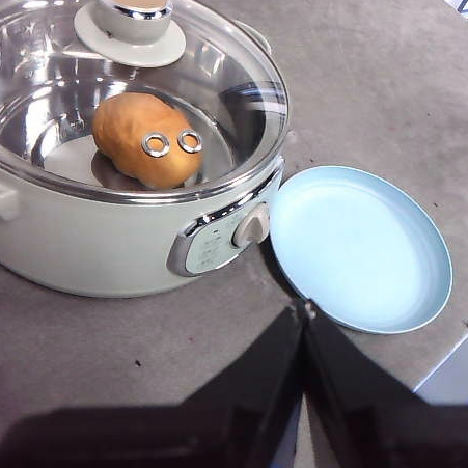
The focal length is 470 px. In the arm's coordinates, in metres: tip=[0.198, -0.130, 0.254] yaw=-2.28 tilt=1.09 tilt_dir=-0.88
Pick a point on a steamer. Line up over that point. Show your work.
Steamer: at (88, 242)
Spot straight below the gripper: below the image
Offset right in the image ≈ -0.092 m
Offset up in the image ≈ 0.115 m
Image right, in the arm's axes = (cos(yaw), sin(yaw)) = (cos(-2.28), sin(-2.28)) = (-0.651, -0.759)
Image up, in the arm's axes = (-sin(yaw), cos(yaw)) = (0.759, -0.651)
Move = offset right × image right + offset up × image up = -0.092 × (-0.651, -0.759) + 0.115 × (0.759, -0.651) = (0.147, -0.005) m
Target = tip + move = (0.198, -0.130) + (0.147, -0.005) = (0.345, -0.135) m
Length of the move = √(0.147² + (-0.005)²) = 0.147 m
Lined up already (within 0.02 m)? 0.147 ≥ 0.02, so no
